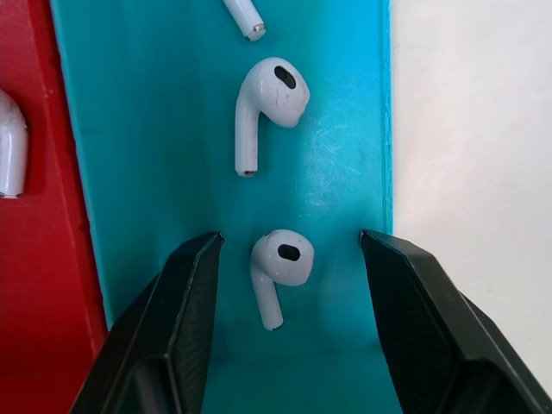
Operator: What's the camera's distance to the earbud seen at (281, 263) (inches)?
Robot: 3.8in.
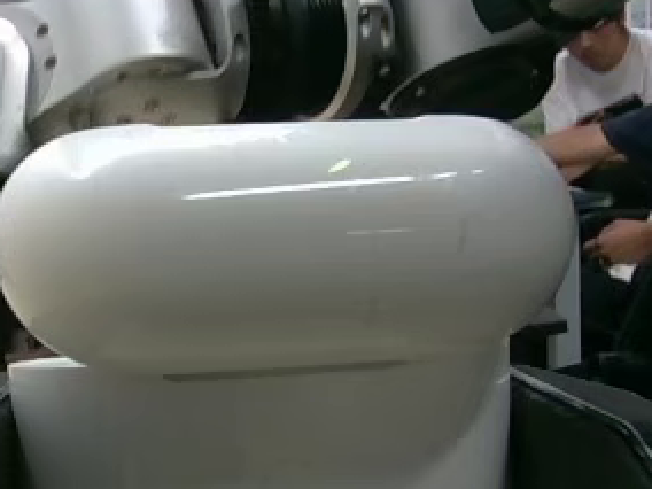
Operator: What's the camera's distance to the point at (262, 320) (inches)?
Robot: 3.1in.
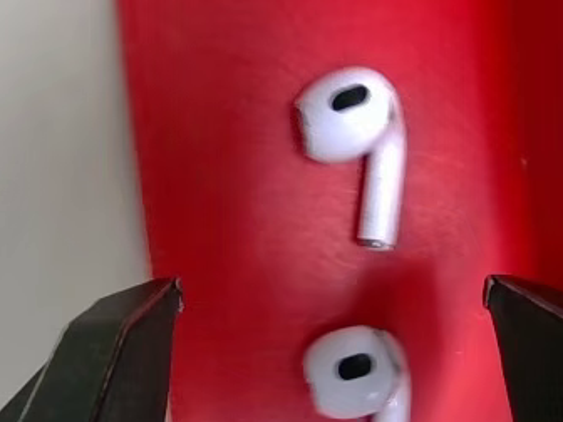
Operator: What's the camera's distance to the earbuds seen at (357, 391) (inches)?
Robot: 4.7in.
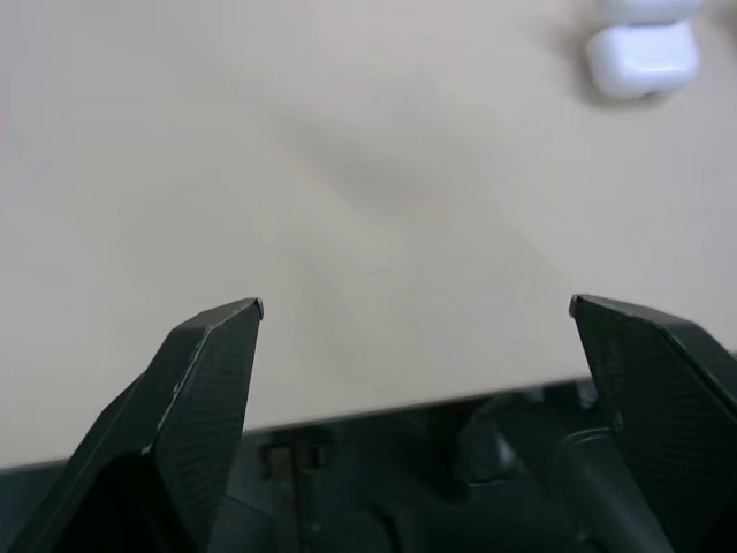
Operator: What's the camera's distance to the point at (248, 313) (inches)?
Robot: 3.7in.
